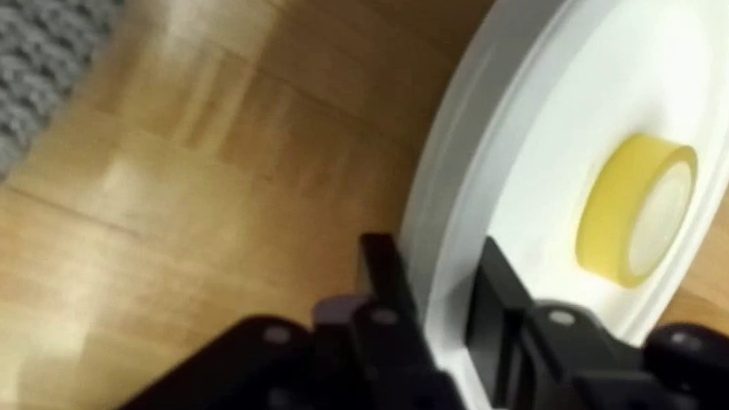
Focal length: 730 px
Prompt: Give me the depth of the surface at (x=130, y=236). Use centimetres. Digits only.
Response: 18.0

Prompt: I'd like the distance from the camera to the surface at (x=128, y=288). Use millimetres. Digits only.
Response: 185

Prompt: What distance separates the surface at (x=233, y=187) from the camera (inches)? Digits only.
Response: 7.5

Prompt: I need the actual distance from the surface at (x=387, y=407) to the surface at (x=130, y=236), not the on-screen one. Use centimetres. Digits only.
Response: 10.7

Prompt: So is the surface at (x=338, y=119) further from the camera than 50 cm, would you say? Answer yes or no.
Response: No

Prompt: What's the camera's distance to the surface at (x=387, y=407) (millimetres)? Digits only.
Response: 95

